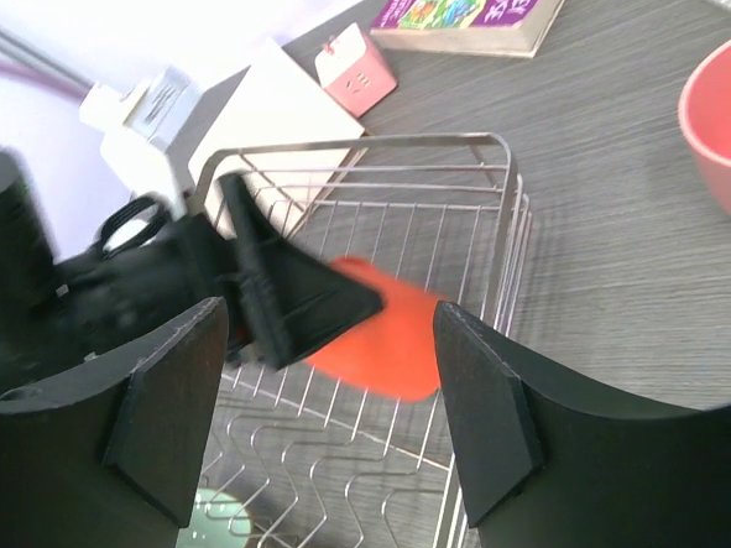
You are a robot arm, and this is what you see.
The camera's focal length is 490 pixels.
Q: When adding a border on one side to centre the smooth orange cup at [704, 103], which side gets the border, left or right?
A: right
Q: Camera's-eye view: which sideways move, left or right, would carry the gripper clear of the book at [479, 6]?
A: left
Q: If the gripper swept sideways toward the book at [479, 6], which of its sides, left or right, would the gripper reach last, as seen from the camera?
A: right
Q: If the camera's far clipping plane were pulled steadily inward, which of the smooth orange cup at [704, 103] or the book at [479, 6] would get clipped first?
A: the book
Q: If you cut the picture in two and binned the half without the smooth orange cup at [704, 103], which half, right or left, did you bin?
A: left
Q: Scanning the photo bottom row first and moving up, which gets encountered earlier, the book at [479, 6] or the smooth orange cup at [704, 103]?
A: the smooth orange cup
